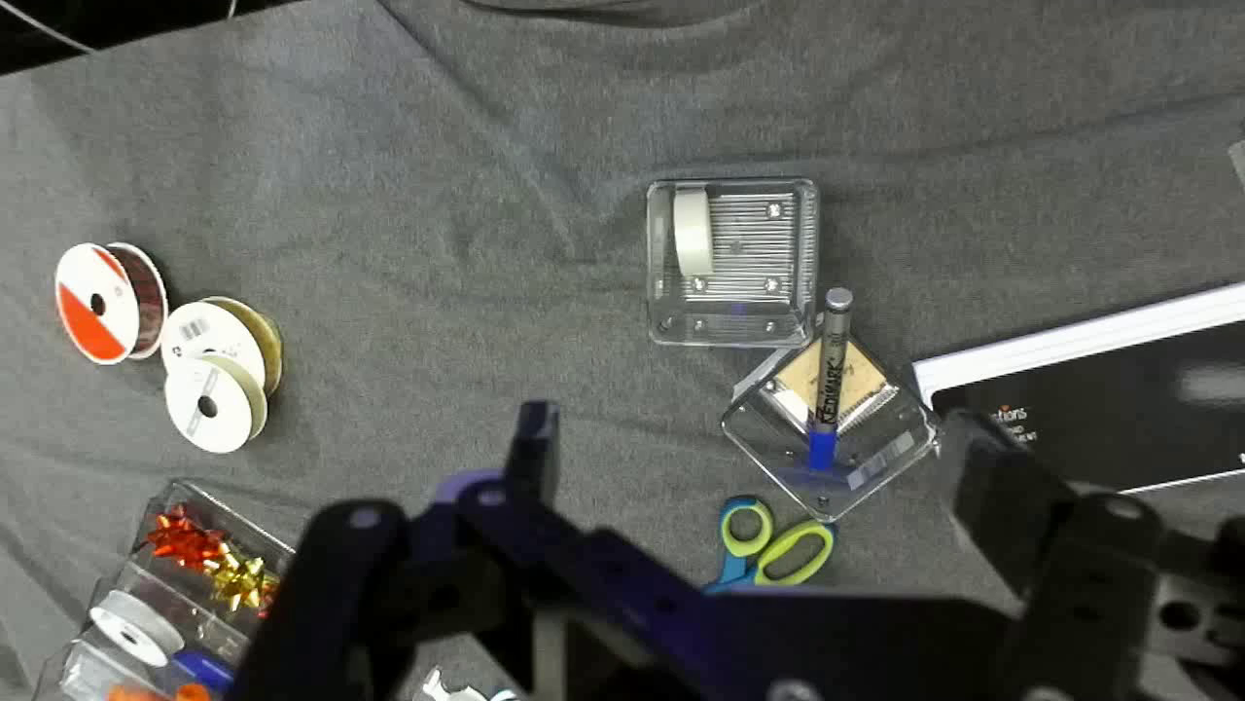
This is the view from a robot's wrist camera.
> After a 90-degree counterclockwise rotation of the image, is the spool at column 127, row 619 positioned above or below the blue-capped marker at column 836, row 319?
Below.
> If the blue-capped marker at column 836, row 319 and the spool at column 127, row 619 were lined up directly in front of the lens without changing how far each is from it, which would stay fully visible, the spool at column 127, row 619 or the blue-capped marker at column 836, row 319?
The blue-capped marker.
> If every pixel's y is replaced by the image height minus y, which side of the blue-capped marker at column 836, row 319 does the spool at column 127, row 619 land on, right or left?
Left.
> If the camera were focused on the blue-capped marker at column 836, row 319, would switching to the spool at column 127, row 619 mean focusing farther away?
Yes.
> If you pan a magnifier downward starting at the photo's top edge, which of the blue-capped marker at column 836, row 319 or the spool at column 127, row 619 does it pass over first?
The blue-capped marker.
